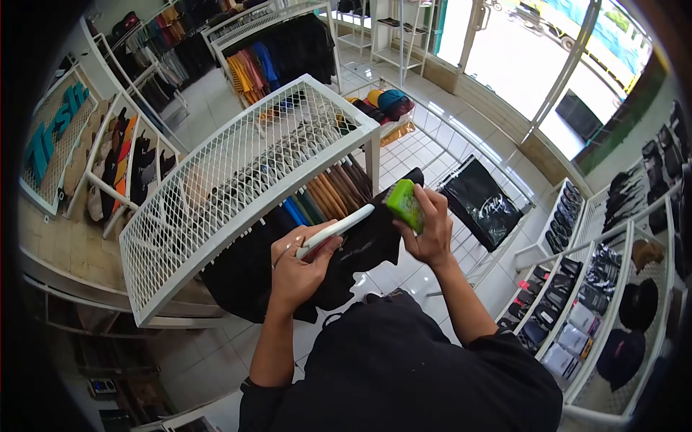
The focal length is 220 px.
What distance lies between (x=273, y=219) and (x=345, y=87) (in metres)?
2.082

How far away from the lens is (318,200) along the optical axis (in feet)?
2.372

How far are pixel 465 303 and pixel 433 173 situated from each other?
936mm

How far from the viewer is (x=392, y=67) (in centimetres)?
235.1

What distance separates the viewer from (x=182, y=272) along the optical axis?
1.387ft

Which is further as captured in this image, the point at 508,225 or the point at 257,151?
the point at 508,225

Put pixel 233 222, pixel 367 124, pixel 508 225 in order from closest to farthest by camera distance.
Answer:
pixel 233 222 < pixel 367 124 < pixel 508 225

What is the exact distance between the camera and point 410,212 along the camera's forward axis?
1.052 feet

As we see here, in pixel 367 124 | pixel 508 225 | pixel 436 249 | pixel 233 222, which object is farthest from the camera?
pixel 508 225

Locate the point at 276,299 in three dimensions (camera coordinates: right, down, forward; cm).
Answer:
(-11.6, 12.0, 28.2)

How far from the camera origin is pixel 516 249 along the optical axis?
1.397m

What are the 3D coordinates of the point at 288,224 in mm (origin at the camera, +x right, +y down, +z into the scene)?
(-225, 32, 691)

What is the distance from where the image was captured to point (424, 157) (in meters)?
1.224

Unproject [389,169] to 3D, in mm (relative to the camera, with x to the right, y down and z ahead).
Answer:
(168, -251, 1208)

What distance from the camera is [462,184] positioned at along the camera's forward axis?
102.1 centimetres

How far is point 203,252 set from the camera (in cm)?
43.9

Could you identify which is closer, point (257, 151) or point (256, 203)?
point (256, 203)

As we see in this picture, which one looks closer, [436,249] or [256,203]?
[436,249]

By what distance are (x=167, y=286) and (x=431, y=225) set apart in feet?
2.140

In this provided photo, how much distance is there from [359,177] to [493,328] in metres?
0.612

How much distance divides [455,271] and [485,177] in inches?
33.89

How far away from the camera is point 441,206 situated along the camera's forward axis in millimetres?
336

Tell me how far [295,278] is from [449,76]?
94.50 inches
